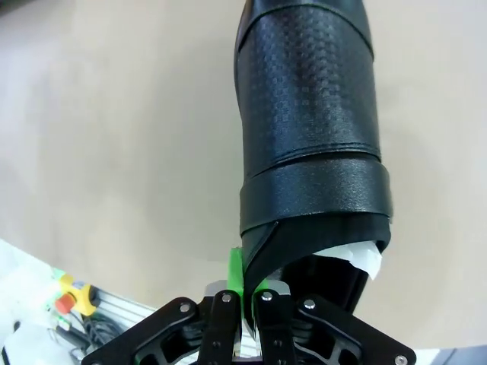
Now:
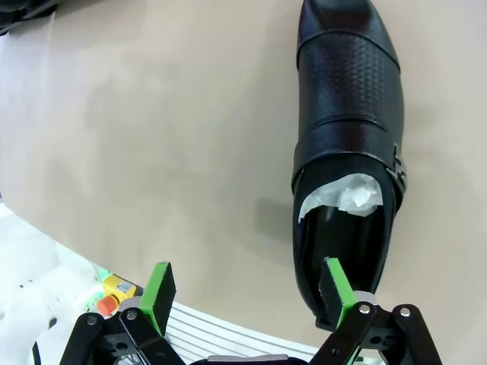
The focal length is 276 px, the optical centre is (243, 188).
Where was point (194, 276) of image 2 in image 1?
[137, 269]
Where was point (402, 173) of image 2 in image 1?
moved
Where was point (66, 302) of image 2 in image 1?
[27, 304]
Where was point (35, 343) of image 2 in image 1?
[3, 347]
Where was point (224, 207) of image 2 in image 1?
[156, 198]
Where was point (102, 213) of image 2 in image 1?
[46, 212]
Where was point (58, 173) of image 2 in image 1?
[4, 175]
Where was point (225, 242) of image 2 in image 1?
[162, 234]
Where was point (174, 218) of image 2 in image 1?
[112, 213]
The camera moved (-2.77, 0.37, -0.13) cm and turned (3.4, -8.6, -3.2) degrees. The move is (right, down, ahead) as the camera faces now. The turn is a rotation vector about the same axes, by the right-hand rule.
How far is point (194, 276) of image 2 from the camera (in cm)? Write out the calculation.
Match in image 1: (137, 269)
Lens distortion: too large to triangulate
Depth by eye ~ 31.8 cm
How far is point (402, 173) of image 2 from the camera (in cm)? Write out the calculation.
Match in image 1: it moved, so can't triangulate
Depth by eye ~ 15.6 cm
